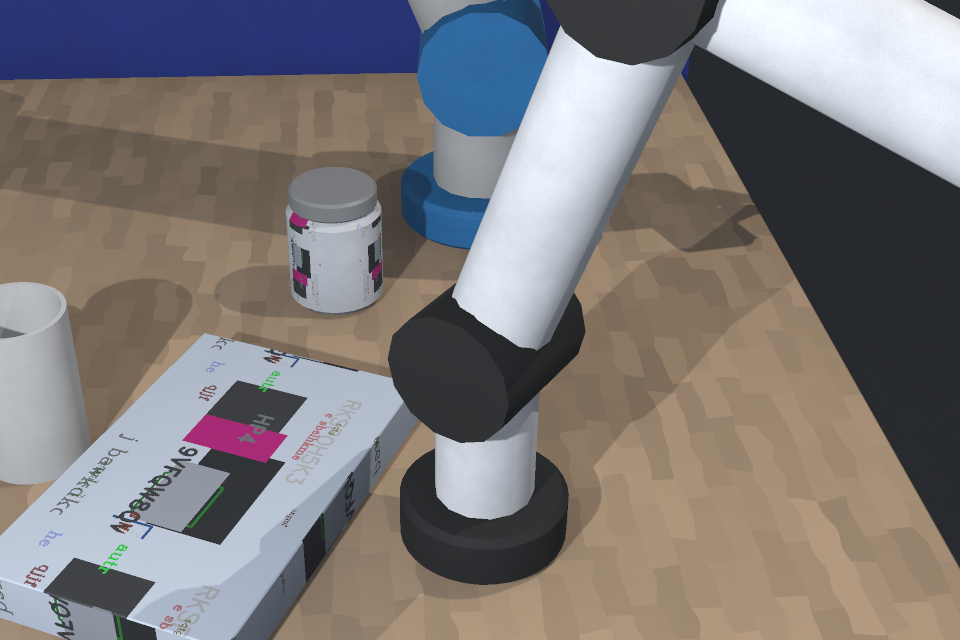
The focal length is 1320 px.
<question>Give me the difference in range between the point at x=115, y=173 and the jar at x=334, y=240, the first being farther. Use centimetres.</question>
<answer>Depth difference is 23.1 cm.</answer>
<question>What depth does the camera see the point at x=383, y=195 at (centimetres)?</question>
<answer>I'd estimate 115.9 cm.</answer>
<question>What depth does the camera see the point at x=479, y=341 at (centimetres)?</question>
<answer>67.0 cm.</answer>
<question>Is the distance from the camera to the point at x=645, y=13 greater than the distance to the point at x=19, y=560? Yes or no?</question>
<answer>No.</answer>
